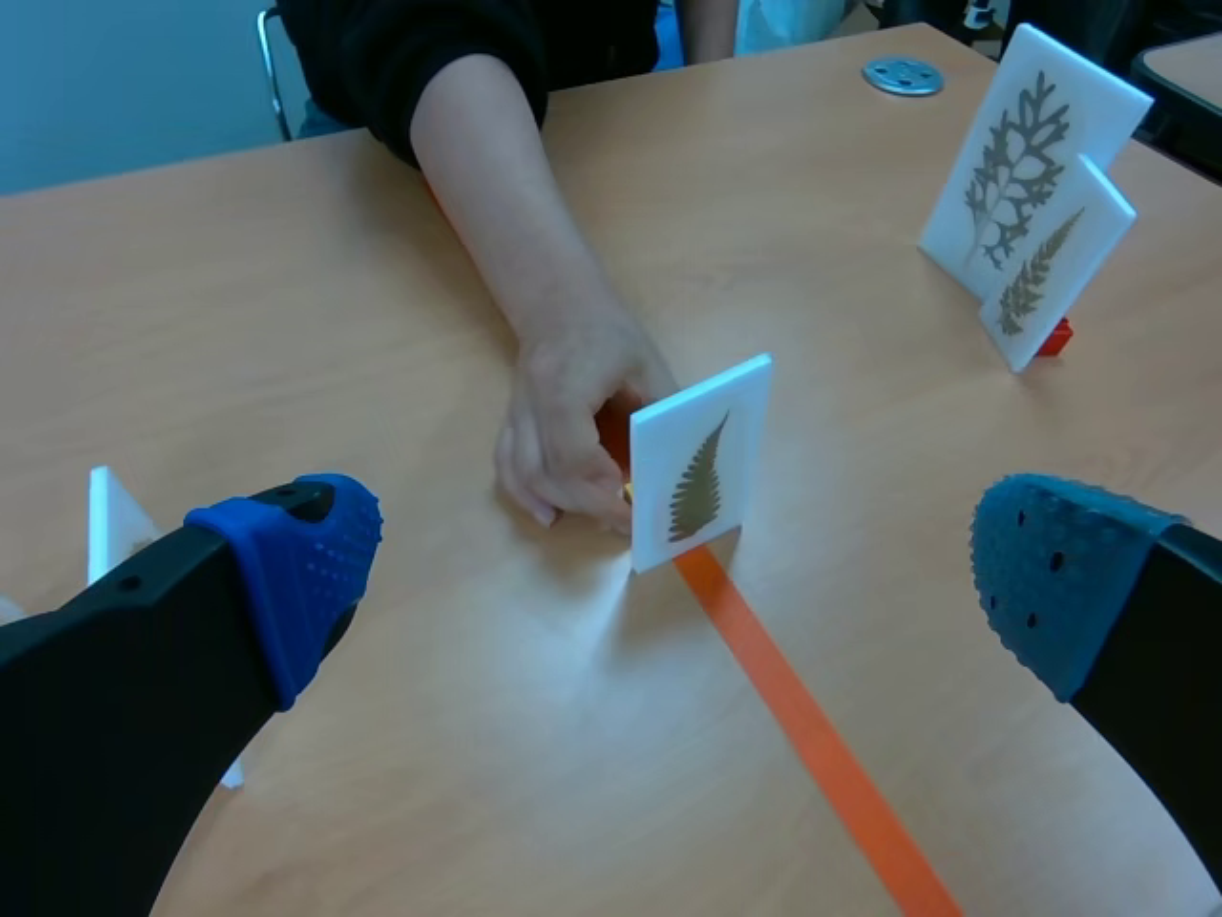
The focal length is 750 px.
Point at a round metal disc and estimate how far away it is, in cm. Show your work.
Location: (892, 75)
Edges: (865, 76), (942, 76)
Size in pixels = 942 - 865 = 77 px
Actual size ≈ 7.2 cm
Depth = focal length * actual size / size in pixels = 750 * 7.2 / 77 = 70.1 cm
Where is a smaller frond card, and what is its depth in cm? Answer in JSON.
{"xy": [697, 438], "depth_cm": 30.4}
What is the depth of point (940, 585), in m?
0.359
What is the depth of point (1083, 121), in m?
0.403
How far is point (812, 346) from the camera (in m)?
0.458
